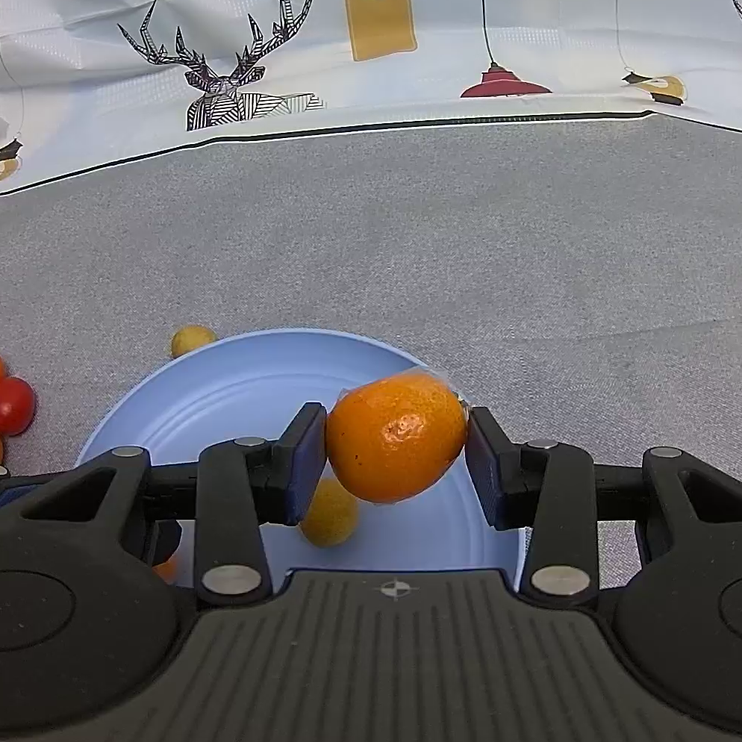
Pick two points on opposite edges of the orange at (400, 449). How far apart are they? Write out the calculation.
True size ≈ 2.9 cm
Opposite edges: (378, 381), (415, 493)
Size in the image = √((415 - 378)² + (493 - 381)²) = 118 px
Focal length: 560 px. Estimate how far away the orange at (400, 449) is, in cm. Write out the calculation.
Distance = focal length · true size / size in the image = 560 · 2.9 / 118 = 13.8 cm
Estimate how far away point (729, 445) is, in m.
0.23
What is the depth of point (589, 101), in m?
0.44
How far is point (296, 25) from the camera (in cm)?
48.0
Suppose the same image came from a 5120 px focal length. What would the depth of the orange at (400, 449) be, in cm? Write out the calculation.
Distance = focal length · true size / size in the image = 5120 · 2.9 / 118 = 125.8 cm
